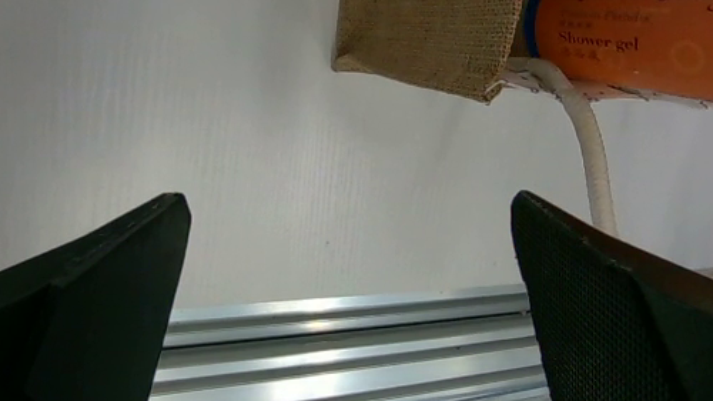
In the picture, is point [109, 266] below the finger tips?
yes
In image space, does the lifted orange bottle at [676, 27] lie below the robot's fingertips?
no
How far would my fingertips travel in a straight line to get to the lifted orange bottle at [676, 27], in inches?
5.6 in
